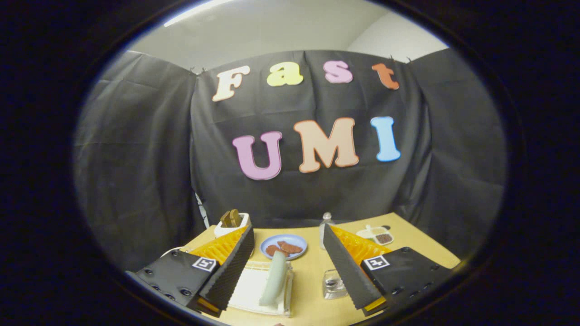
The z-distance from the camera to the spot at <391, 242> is 467 mm.
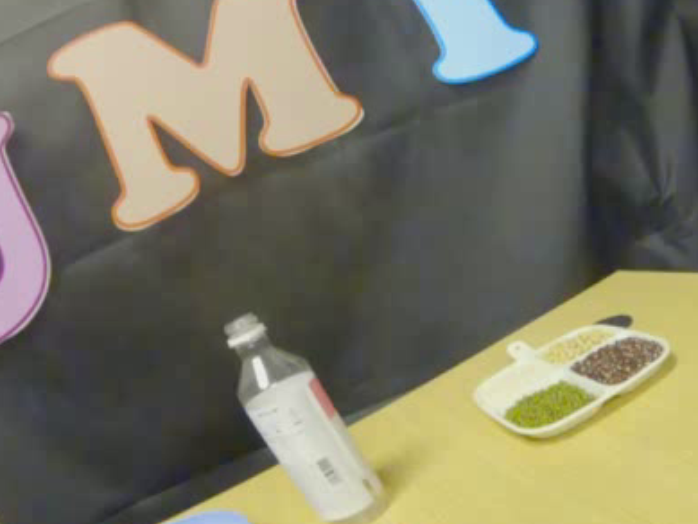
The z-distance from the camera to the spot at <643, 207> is 831 mm.
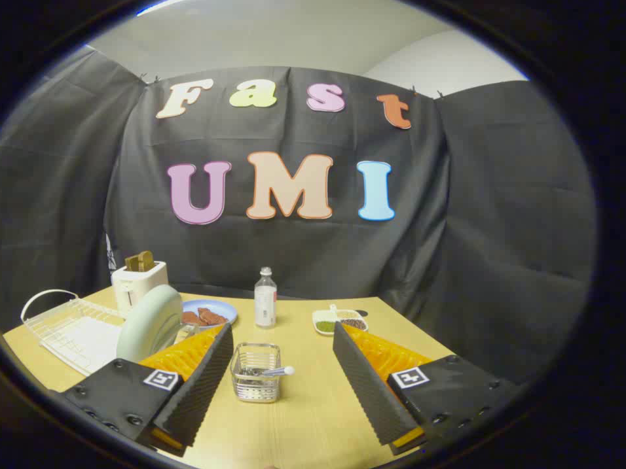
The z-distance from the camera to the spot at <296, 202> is 905 mm.
